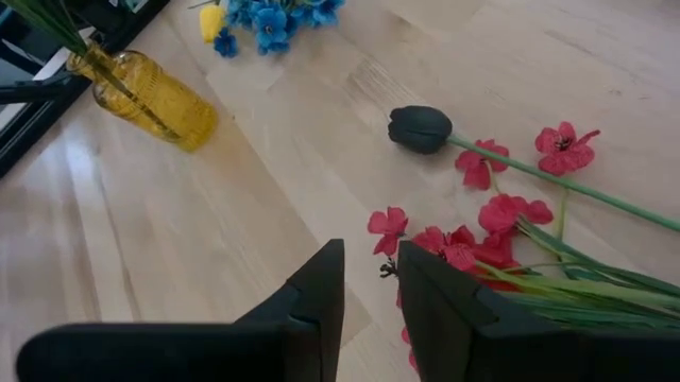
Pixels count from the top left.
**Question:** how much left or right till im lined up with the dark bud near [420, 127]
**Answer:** The left/right gap between the gripper fingers and the dark bud near [420, 127] measures 4cm right.

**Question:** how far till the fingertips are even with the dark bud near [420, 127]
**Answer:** Ignoring sideways offset, the dark bud near [420, 127] is ahead of the fingertips along the tool axis by 15cm.

